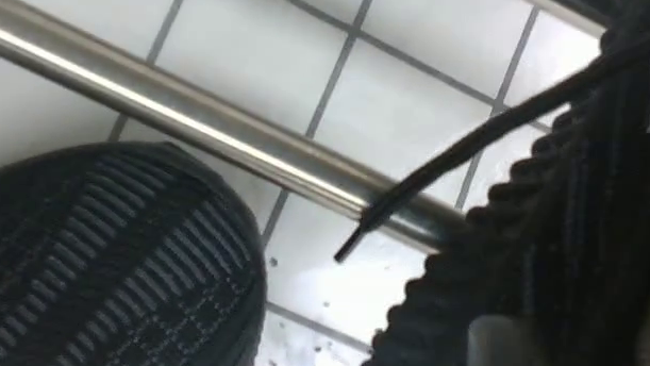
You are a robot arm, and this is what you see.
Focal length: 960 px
Looking at pixel (78, 170) and pixel (336, 180), the camera sits closer to pixel (336, 180).
From the lens, pixel (589, 33) is about 28cm away.
From the viewpoint, pixel (82, 326) is farther than pixel (176, 109) by approximately 3cm.
